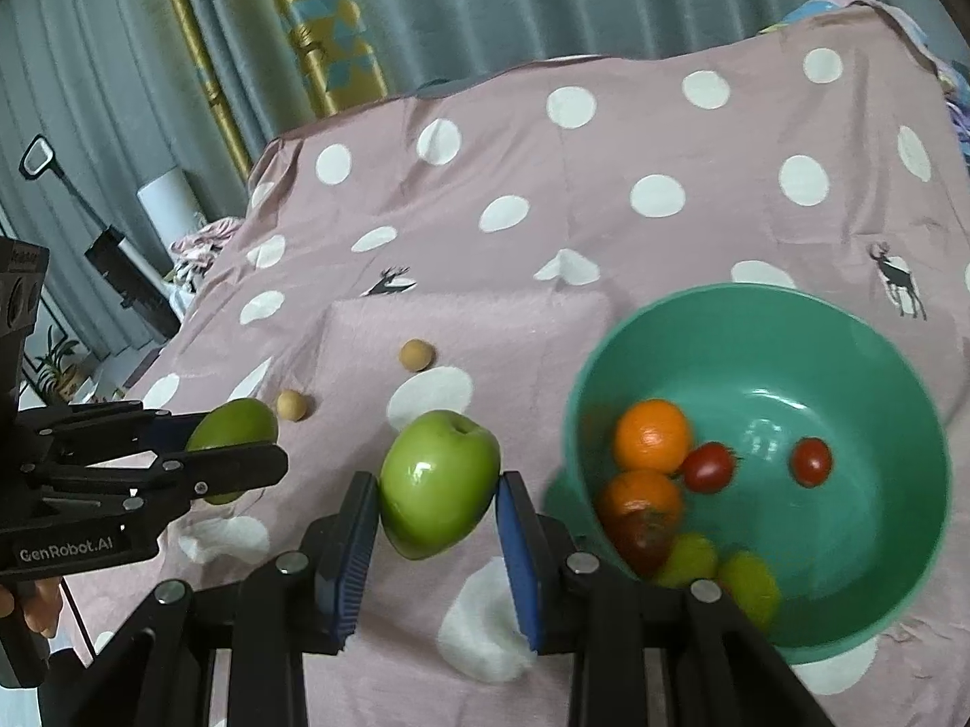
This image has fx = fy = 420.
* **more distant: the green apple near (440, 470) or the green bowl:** the green bowl
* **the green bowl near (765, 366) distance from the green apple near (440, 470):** 8.9 inches
